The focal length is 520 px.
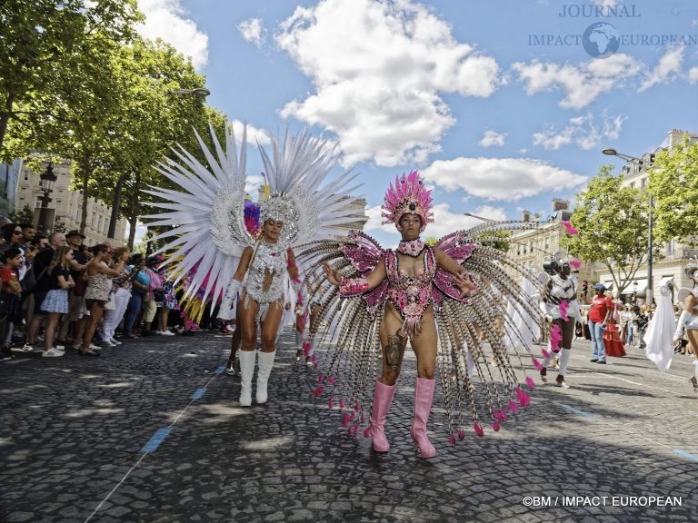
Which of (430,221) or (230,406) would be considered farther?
(230,406)

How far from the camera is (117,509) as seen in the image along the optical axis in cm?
270

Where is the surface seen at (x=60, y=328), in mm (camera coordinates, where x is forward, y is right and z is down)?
(9758, -5376, 1245)

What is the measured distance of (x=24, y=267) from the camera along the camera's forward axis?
8.73 m

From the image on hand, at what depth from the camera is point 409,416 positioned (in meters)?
5.23

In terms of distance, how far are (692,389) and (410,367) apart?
477 cm

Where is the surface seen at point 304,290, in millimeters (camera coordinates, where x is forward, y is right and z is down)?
(6574, -565, 359)

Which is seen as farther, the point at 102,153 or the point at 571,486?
the point at 102,153

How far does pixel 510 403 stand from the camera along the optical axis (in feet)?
13.0

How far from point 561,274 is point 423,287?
5169mm

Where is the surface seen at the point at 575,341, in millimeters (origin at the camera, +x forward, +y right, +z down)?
(24453, 10588, 3756)

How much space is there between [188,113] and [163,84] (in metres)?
1.89

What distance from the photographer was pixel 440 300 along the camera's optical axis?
4.38 m

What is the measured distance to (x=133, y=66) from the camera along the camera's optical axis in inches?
874

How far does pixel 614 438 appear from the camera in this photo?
475cm

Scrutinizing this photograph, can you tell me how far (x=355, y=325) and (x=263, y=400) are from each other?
1535 mm

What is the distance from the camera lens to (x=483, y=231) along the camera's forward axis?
442cm

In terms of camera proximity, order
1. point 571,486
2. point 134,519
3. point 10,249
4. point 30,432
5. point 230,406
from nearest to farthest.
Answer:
point 134,519
point 571,486
point 30,432
point 230,406
point 10,249

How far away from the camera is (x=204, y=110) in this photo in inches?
1194

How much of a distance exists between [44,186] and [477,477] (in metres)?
21.5

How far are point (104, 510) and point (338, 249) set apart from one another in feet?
8.65

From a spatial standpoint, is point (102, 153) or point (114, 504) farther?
point (102, 153)

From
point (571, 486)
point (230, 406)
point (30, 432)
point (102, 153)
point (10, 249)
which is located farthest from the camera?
point (102, 153)
